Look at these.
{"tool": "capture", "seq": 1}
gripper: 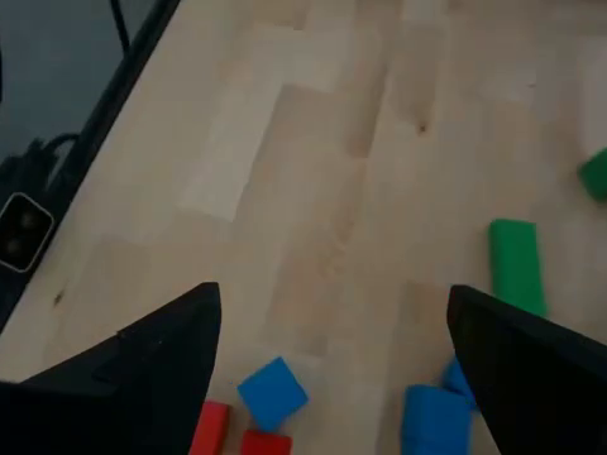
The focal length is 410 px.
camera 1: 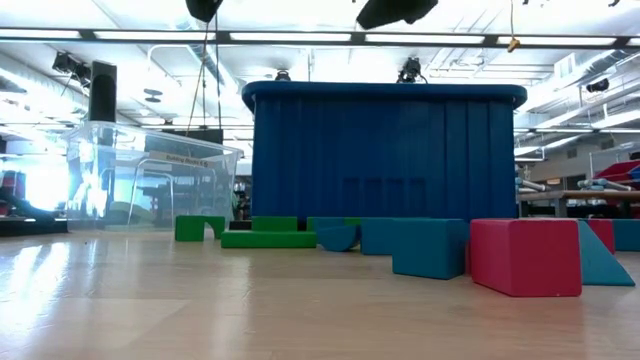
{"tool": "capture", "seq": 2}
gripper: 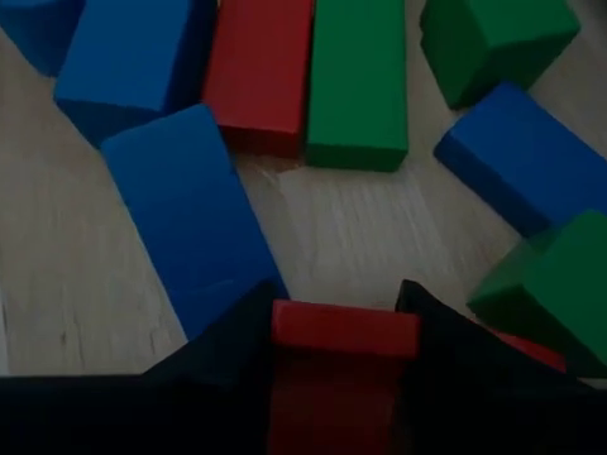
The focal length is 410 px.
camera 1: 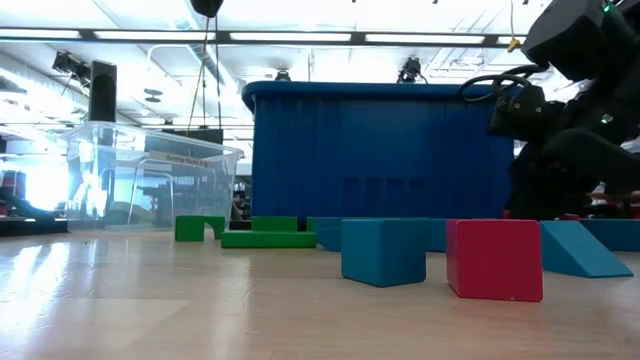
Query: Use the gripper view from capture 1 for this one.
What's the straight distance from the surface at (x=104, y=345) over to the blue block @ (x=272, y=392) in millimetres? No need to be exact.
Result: Estimated: 177 mm.
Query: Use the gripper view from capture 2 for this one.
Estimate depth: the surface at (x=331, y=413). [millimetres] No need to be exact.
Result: 87 mm from the camera.
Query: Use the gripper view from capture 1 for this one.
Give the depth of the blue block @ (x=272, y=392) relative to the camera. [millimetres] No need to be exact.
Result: The depth is 230 mm.
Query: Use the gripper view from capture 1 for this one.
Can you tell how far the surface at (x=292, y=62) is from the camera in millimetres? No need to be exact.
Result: Depth: 364 mm.
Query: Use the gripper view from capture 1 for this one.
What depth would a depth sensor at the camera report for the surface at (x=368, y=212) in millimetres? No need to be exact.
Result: It's 311 mm away.
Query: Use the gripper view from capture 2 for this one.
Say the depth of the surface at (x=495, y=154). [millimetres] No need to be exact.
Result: Roughly 121 mm from the viewpoint.
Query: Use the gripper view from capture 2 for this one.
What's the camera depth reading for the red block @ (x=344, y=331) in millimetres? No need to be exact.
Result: The depth is 78 mm.
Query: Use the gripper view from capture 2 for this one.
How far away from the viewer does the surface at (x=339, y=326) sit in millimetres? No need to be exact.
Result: It's 78 mm away.
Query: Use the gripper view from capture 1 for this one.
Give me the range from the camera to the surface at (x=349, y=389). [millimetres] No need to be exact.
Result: 261 mm or so.
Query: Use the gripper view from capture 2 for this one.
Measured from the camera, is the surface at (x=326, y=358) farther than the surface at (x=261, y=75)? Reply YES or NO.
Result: NO.
